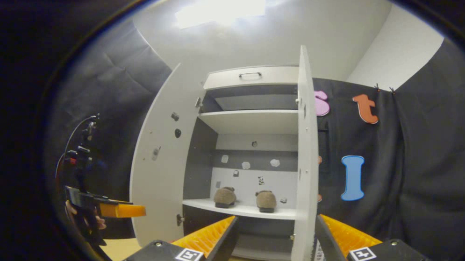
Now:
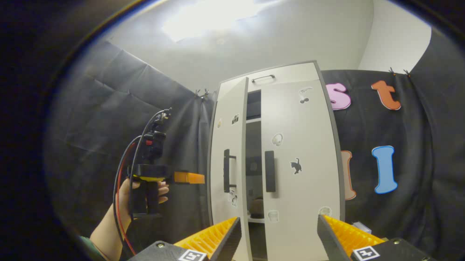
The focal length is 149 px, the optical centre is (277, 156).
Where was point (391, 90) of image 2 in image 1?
[371, 104]
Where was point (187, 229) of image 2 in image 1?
hidden
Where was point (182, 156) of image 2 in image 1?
hidden
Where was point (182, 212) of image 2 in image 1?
hidden
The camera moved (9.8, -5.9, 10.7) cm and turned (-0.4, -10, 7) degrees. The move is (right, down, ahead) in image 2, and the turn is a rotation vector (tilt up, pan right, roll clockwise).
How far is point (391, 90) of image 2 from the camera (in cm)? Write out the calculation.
Match in image 1: (371, 104)
Lens distortion: too large to triangulate
Depth by eye: about 65.7 cm
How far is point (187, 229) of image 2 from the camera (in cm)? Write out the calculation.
Match in image 1: hidden, so can't triangulate
Depth by eye: about 73.5 cm
